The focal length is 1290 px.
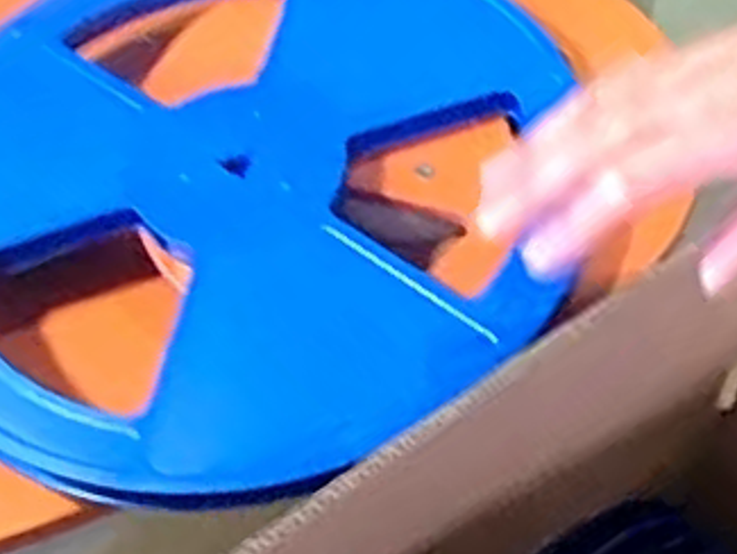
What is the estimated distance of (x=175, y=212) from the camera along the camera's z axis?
0.60 m

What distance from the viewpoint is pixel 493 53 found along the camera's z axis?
634 mm

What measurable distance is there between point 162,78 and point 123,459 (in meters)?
0.24

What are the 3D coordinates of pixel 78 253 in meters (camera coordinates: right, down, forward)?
(-0.133, -0.011, 0.614)

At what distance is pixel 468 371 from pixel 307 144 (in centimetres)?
14.8

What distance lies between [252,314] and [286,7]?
0.614 ft

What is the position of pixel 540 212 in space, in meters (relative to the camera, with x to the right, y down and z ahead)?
(0.062, -0.023, 0.461)

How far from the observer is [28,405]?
1.771 ft

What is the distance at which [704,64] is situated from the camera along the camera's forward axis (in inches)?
18.10

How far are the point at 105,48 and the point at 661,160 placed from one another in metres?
0.38

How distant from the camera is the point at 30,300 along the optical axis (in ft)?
2.04

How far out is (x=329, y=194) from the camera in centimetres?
59.5

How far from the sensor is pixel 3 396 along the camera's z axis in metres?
0.54

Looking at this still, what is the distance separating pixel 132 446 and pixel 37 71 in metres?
0.22

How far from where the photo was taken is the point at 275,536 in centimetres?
45.6

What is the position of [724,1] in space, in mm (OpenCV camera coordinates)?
(451, -349, 1598)

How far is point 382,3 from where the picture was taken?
667 mm
